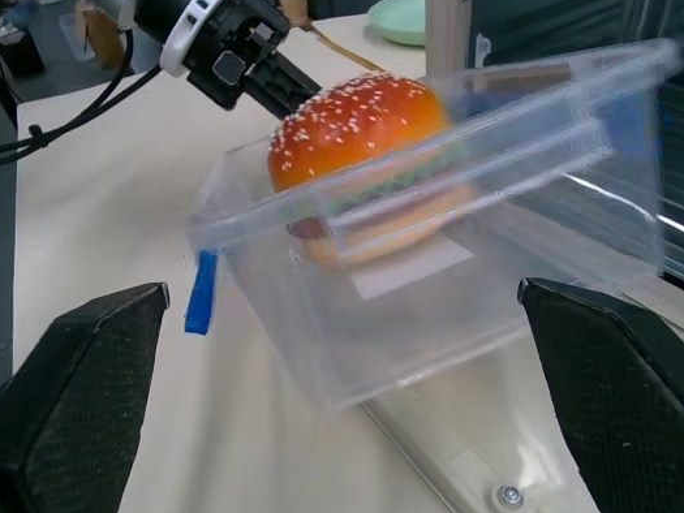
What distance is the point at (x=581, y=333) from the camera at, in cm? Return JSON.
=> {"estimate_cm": 8}
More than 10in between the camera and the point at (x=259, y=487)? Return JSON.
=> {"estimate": false}
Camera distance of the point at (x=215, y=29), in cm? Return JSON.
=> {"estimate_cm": 26}
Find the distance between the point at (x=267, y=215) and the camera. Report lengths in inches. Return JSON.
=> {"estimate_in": 6}
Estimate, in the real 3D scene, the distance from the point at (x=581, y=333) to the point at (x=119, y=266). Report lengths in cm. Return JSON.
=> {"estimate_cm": 33}
